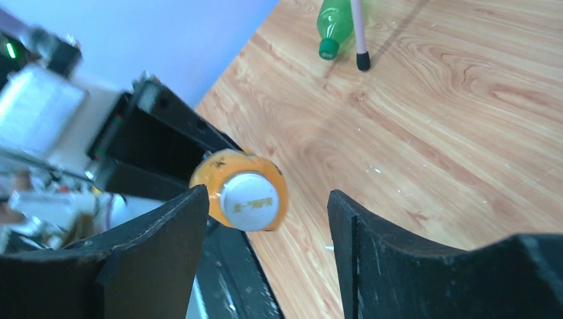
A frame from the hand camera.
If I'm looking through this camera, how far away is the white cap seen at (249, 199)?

Depth: 14.7 centimetres.

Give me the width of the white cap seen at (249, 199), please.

Best guess: 3.0 centimetres.

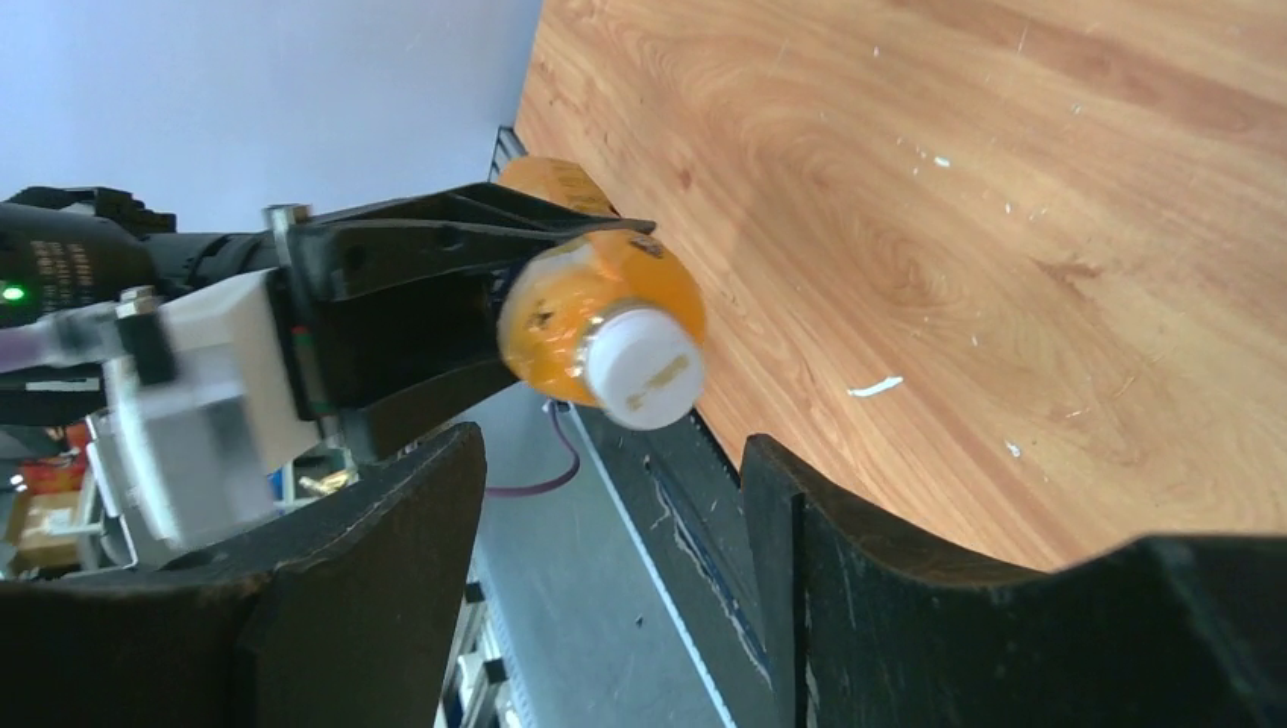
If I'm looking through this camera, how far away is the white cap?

Depth: 17.0 centimetres.

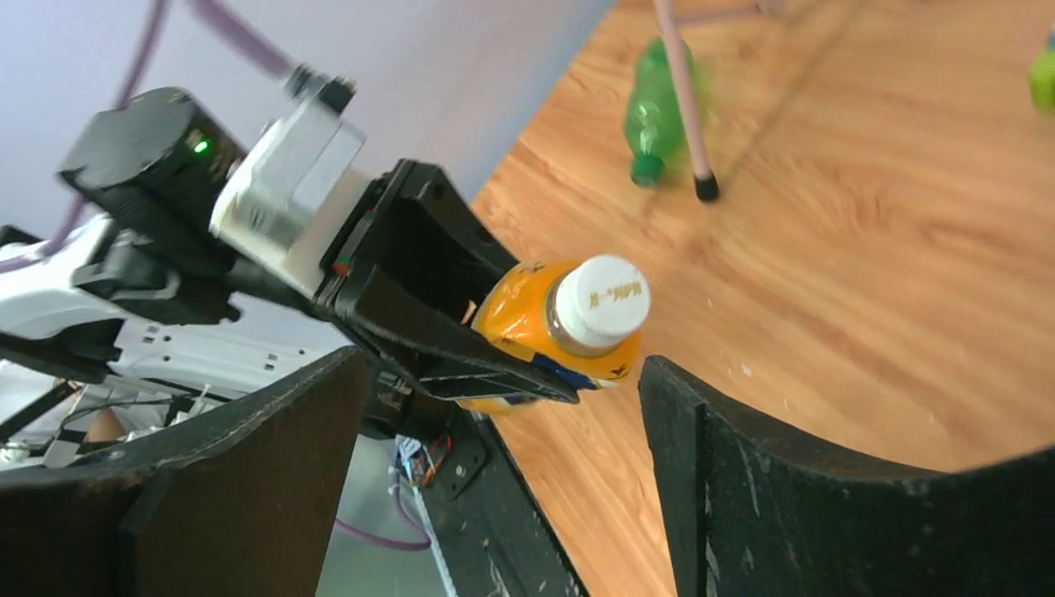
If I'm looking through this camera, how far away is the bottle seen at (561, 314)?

Depth: 19.1 centimetres.

